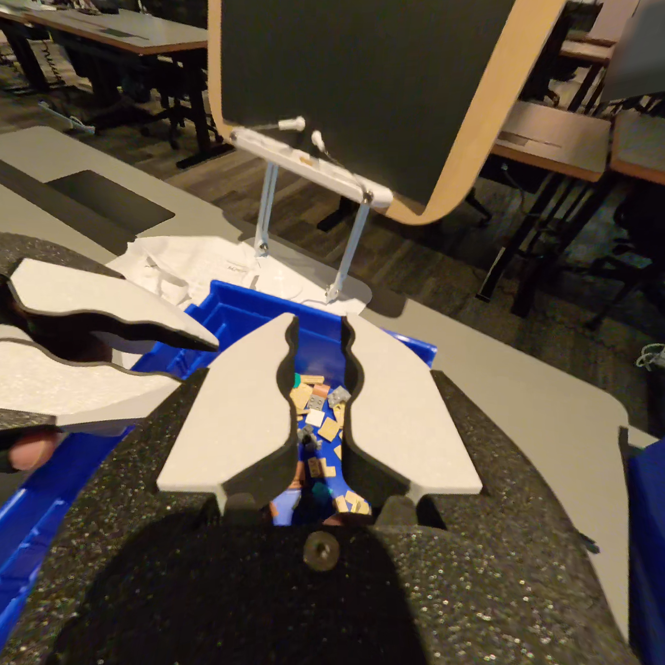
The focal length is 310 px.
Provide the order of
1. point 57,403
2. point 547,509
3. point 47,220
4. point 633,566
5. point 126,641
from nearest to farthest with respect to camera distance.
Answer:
point 126,641 < point 547,509 < point 57,403 < point 633,566 < point 47,220

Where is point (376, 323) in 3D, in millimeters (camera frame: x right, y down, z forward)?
(57, -12, 412)

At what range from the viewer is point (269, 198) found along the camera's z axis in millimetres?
421

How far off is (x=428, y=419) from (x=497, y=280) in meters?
1.87

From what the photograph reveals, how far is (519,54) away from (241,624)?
12.45 inches

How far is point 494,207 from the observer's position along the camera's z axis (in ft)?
7.89

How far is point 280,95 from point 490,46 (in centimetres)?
19.8

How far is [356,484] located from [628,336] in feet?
7.03

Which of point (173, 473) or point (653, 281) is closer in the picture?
point (173, 473)

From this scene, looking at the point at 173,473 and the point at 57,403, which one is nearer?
the point at 173,473

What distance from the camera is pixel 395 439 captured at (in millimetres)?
73

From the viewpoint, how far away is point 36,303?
0.419 ft

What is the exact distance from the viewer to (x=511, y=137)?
1223 millimetres

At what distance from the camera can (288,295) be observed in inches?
16.22

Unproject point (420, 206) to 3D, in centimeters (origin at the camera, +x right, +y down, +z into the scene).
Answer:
(8.0, -11.5, 29.0)

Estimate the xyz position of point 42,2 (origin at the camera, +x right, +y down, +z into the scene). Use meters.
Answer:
(-2.263, -2.560, 2.364)

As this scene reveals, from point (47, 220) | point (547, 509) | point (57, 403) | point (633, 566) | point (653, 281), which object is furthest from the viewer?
point (653, 281)

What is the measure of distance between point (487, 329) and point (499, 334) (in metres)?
0.06

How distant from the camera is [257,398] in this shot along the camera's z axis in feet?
0.27

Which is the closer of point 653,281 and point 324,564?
point 324,564

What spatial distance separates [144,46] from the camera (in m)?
1.72

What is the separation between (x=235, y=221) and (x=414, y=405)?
531 millimetres

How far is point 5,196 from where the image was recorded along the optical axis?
1.665 ft
